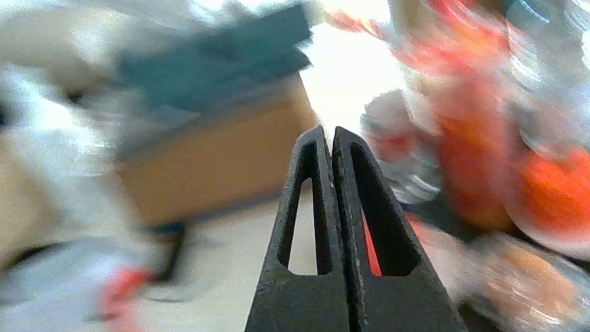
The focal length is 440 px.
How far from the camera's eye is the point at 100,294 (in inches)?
21.28

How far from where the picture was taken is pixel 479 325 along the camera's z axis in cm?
35.2

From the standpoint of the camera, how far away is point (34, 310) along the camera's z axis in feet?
1.734

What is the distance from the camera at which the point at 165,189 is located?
0.587m

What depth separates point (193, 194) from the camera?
0.593m
